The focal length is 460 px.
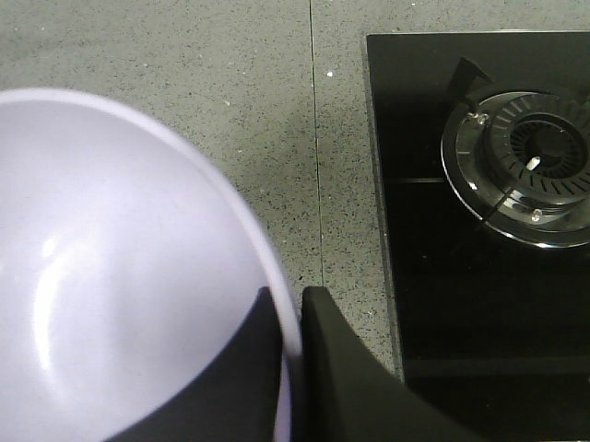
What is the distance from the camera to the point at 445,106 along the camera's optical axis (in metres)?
0.47

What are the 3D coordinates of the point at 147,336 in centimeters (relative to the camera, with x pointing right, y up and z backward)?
(-5.3, -4.6, -16.4)

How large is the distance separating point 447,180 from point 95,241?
343 millimetres

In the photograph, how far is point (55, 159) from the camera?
143mm

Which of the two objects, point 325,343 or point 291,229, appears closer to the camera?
point 325,343

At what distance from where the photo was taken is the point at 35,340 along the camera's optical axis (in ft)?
0.55

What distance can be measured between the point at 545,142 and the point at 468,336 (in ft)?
0.61

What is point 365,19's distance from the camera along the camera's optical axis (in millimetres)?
530

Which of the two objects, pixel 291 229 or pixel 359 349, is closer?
pixel 359 349

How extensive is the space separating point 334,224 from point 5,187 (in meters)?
0.30

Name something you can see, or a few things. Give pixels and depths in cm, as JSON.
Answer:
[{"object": "lavender bowl", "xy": [120, 276], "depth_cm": 16.7}, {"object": "round burner", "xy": [535, 166], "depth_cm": 40.4}, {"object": "black gas stove", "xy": [479, 276], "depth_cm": 39.1}]

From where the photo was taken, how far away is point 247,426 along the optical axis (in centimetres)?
6.0

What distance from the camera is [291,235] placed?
411 mm

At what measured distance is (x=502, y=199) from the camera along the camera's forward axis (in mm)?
402

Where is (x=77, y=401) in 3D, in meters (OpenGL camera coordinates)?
(-0.077, -0.069, -0.162)

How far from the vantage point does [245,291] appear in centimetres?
14.8

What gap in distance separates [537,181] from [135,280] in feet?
1.16

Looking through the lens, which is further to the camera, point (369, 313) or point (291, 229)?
point (291, 229)
